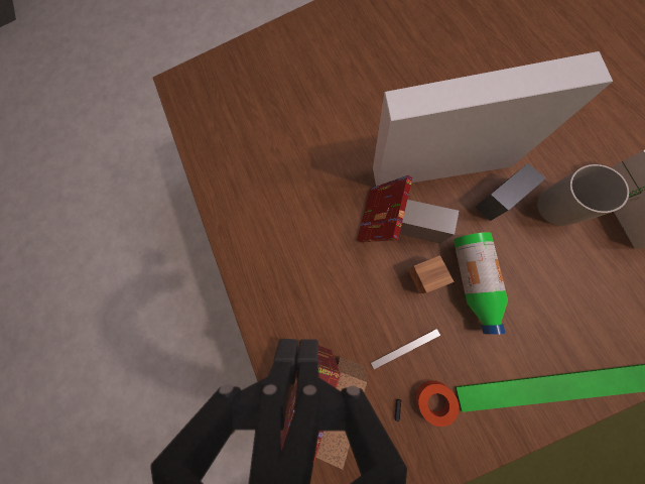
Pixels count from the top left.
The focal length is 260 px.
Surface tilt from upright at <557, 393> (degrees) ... 90
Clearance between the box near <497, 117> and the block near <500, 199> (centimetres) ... 2.2
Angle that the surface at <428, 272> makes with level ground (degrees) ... 0
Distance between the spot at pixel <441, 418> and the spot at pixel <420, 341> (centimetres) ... 11.1
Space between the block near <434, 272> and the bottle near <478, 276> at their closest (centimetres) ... 2.2
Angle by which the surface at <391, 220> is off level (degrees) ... 54
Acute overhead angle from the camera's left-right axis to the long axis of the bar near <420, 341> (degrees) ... 26
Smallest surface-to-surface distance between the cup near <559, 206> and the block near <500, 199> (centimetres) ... 2.3
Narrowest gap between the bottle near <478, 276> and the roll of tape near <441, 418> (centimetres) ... 10.0
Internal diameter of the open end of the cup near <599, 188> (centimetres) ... 7.2
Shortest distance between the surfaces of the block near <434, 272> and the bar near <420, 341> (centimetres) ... 6.2
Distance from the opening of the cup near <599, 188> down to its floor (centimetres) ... 7.5
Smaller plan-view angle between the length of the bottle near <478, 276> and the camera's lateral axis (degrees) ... 85
